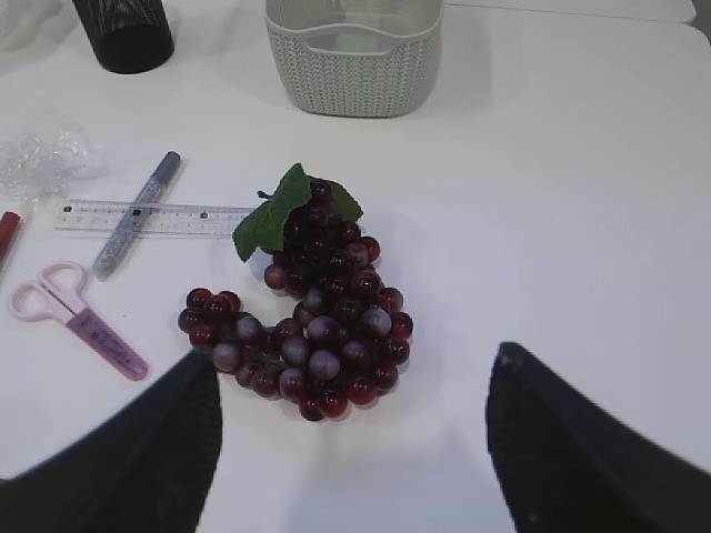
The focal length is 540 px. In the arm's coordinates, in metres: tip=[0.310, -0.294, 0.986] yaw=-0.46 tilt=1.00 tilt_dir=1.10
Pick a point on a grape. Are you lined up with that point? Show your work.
Grape: at (321, 307)
Going straight down, the gripper lands at: (338, 505)
Gap right in the image ≈ -0.012 m
Gap up in the image ≈ 0.110 m
Image right, in the arm's axes = (cos(yaw), sin(yaw)) = (cos(-0.46), sin(-0.46)) = (0.896, -0.444)
Image up, in the arm's axes = (-sin(yaw), cos(yaw)) = (0.444, 0.896)
Move = gap right * image right + gap up * image up = -0.012 * (0.896, -0.444) + 0.110 * (0.444, 0.896) = (0.038, 0.104) m
Target = tip + move = (0.310, -0.294) + (0.038, 0.104) = (0.348, -0.190) m
Distance to move = sqrt(0.038^2 + 0.104^2) = 0.111 m
Lined up (within 0.02 m)? 0.111 >= 0.02, so no
